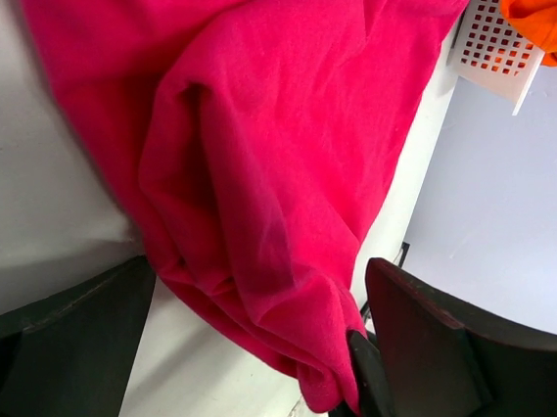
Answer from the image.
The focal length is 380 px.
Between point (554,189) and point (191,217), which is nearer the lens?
Point (191,217)
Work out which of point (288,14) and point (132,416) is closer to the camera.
Point (288,14)
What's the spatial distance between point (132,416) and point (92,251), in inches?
4.0 inches
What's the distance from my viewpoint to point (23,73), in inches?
3.4 inches
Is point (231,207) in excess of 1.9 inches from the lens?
Yep
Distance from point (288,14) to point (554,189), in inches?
30.7 inches
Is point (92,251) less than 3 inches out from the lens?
Nope
